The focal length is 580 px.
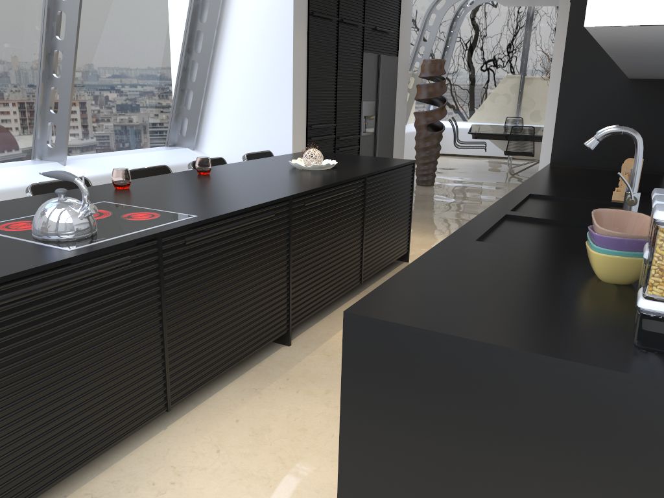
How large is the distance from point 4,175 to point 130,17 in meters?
1.83

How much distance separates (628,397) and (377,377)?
562 mm

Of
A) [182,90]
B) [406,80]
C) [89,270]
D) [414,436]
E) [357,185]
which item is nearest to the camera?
[414,436]

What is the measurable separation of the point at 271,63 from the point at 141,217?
3.57 metres

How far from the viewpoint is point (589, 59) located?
4.35m

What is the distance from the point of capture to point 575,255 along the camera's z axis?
202 centimetres

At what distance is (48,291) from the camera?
1.79 meters

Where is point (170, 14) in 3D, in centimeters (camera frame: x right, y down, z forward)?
(-154, -225, 551)

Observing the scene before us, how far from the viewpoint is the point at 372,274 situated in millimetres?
4180

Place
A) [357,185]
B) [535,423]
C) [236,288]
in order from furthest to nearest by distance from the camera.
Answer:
[357,185]
[236,288]
[535,423]

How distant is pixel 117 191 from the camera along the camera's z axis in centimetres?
295

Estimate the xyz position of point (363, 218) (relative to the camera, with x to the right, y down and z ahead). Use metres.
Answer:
(0.21, -0.21, 3.88)

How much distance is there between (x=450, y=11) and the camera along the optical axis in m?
11.5

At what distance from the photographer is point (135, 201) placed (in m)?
2.73

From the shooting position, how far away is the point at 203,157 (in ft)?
11.9

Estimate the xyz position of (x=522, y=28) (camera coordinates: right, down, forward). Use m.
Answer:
(3.87, -4.47, 11.68)

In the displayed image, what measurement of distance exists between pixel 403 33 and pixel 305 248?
5.28 metres

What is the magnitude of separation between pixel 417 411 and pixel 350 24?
18.4ft

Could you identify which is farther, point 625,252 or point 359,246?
point 359,246

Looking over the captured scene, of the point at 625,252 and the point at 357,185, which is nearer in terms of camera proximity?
the point at 625,252

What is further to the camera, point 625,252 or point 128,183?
point 128,183

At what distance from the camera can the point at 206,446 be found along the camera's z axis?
90.8 inches

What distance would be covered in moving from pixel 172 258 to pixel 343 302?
5.90ft
